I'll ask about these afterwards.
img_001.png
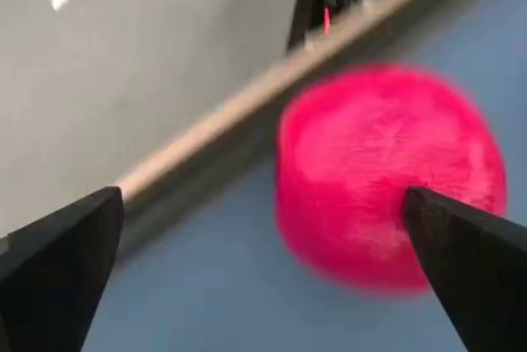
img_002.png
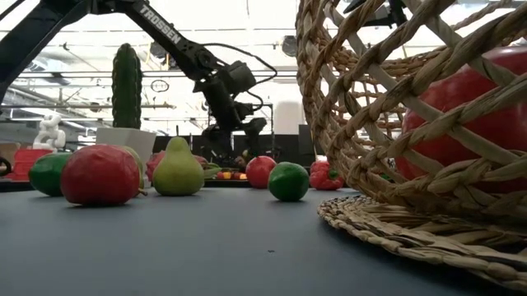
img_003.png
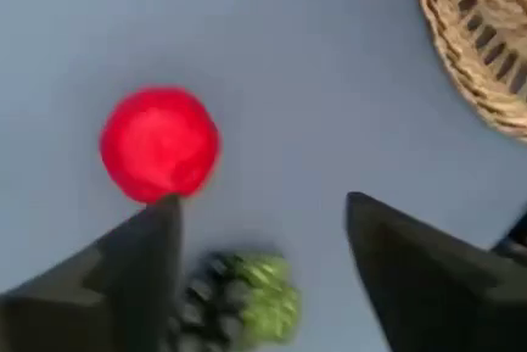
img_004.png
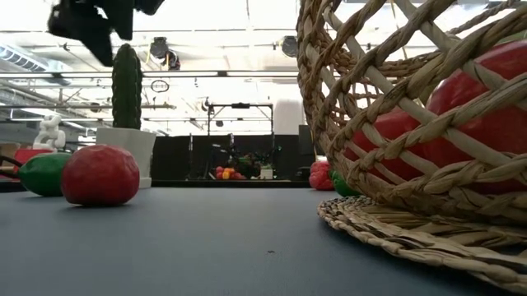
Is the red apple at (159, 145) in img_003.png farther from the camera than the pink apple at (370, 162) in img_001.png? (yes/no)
yes
